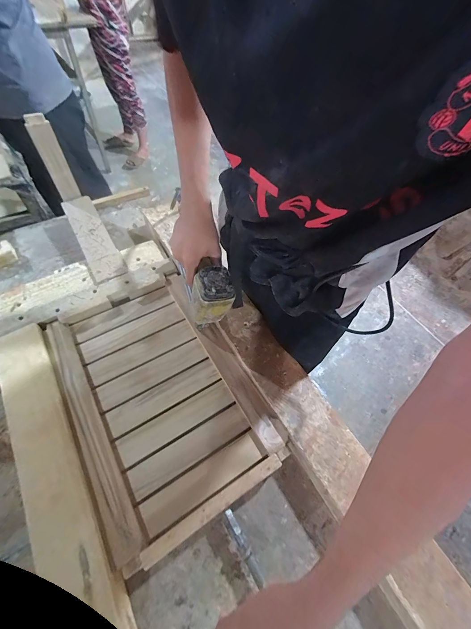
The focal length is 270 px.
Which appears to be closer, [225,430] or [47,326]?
[225,430]

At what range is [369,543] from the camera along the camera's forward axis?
0.691 feet

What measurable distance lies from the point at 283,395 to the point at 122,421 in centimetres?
28.4

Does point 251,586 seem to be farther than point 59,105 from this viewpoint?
No

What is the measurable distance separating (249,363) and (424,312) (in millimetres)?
1586

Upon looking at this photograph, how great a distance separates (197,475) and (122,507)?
0.373ft

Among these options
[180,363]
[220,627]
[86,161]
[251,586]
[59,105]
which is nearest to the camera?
[220,627]

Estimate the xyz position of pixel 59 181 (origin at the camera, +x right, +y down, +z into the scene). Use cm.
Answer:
(-43.9, -33.0, 67.5)

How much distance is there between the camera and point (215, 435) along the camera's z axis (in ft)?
1.518

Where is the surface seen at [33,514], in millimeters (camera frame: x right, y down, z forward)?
(-275, 272, 370)

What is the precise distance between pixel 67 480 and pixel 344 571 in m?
0.381

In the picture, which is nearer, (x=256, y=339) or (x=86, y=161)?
(x=256, y=339)

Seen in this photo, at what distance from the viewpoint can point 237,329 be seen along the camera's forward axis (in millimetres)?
552

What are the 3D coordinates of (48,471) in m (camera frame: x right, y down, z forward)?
(-0.276, 0.231, 0.400)

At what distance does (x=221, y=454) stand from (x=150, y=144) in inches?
100.85

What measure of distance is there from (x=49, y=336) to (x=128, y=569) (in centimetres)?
40.2

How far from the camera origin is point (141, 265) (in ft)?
2.116

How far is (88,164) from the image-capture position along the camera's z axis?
1.065 meters

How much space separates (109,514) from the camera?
389mm

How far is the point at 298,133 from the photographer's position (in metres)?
0.177

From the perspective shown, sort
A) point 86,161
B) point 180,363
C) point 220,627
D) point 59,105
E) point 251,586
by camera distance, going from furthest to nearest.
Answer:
point 86,161
point 59,105
point 180,363
point 251,586
point 220,627

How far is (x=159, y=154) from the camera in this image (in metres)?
2.259

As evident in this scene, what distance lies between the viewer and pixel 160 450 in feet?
1.476
